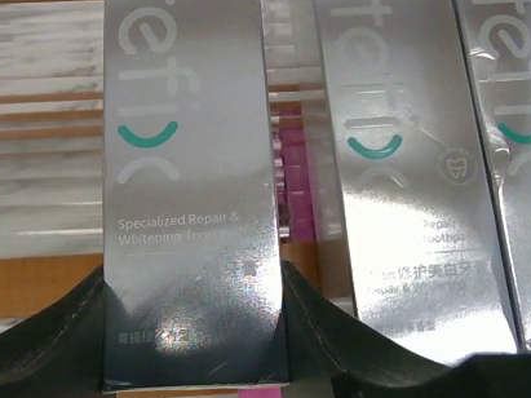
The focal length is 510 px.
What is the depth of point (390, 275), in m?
0.136
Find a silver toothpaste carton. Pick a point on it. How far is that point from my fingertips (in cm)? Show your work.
Where the fingertips would meet: at (199, 274), depth ~ 14.9 cm
Silver toothpaste carton: at (407, 237), depth ~ 13.9 cm
Forward = object depth - fingertip depth = 13.9 - 14.9 = -1.0 cm
Right of the fingertips ~ 5.7 cm
Down from the fingertips ~ -1.1 cm
Distance = sqrt(forward**2 + right**2 + down**2) = sqrt((-1.0)**2 + 5.7**2 + (-1.1)**2) = 5.9 cm
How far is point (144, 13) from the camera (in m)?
0.140
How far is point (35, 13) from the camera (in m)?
0.374
